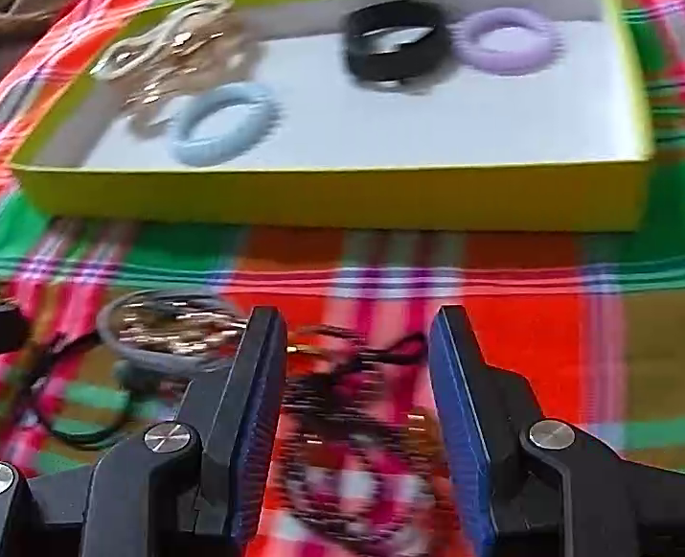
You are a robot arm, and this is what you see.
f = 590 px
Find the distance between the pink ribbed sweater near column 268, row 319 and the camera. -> I can't tell, because I don't see any pink ribbed sweater.
